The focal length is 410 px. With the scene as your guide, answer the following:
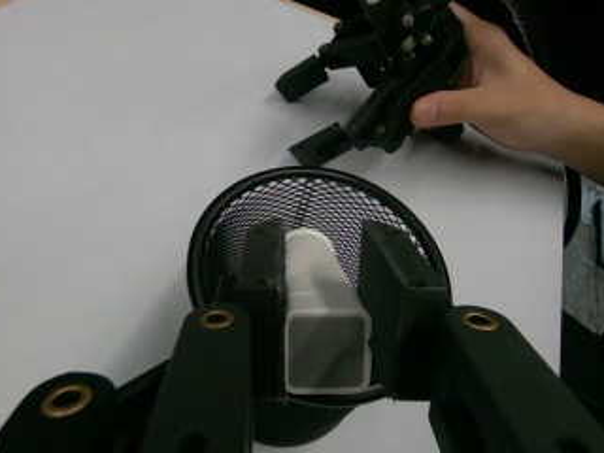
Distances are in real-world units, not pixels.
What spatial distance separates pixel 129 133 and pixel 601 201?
174.8 cm

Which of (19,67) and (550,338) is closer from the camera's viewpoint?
(550,338)

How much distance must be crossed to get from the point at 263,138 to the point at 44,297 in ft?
0.606

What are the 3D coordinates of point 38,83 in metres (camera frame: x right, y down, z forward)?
(-0.205, -0.111, 0.309)

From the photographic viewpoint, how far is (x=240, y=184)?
0.508ft

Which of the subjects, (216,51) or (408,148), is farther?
(216,51)

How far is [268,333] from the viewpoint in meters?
0.077

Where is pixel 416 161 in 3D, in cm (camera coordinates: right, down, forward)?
(9.2, -5.2, 33.4)

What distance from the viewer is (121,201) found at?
26.0 cm

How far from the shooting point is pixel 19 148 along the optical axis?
27.0cm

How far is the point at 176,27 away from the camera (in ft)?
1.269

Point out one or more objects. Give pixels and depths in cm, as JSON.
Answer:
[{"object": "white rectangular block", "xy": [319, 306], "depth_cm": 8.9}]

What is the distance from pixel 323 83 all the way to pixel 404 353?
1.104ft

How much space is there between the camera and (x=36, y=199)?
24.9 centimetres

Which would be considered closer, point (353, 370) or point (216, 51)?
point (353, 370)

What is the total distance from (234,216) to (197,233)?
0.107 feet

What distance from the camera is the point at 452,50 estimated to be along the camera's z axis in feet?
0.871

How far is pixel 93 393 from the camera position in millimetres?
56
